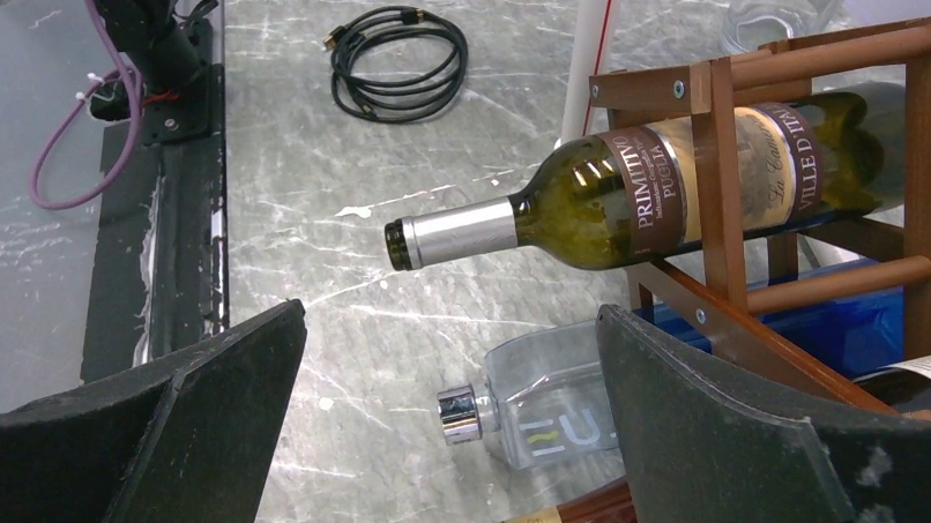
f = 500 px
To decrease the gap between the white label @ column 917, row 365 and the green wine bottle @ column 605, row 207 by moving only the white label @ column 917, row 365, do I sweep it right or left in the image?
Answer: left
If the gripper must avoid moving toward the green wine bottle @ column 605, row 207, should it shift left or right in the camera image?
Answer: left
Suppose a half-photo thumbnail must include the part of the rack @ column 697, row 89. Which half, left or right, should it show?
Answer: right
